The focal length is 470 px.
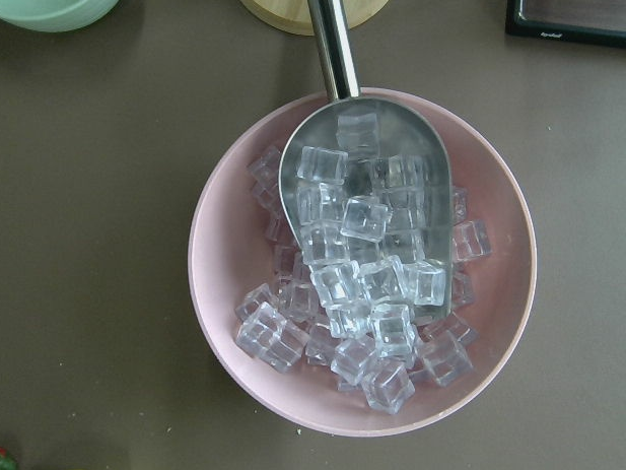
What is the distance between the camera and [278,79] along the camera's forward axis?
377 mm

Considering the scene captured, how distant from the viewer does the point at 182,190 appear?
0.371m

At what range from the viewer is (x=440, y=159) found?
274mm

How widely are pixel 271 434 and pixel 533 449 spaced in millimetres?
196

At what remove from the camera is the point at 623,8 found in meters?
0.363

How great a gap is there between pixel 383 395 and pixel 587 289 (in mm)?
195

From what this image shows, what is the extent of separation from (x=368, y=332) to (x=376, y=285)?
3.0 centimetres

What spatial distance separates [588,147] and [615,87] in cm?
5.4

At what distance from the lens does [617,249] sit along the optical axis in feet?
1.178

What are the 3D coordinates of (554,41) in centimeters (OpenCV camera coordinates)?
(19.5, -15.6, 37.4)

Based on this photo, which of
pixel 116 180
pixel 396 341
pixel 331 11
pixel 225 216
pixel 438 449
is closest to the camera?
pixel 331 11

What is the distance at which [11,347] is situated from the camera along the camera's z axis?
363 millimetres

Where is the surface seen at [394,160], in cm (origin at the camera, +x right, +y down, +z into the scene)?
(4.8, -4.4, 27.9)

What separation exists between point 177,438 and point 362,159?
0.816 ft

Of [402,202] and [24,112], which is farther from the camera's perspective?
[24,112]

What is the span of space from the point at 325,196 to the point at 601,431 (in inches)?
10.95

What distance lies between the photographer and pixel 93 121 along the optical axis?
14.87 inches

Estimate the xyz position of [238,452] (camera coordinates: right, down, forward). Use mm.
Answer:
(-55, 163, 352)

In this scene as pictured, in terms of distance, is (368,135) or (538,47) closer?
(368,135)

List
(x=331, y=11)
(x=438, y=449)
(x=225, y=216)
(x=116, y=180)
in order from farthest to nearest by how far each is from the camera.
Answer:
(x=116, y=180), (x=438, y=449), (x=225, y=216), (x=331, y=11)

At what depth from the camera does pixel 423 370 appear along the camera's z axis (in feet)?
0.938

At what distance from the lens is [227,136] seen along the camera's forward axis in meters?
0.374
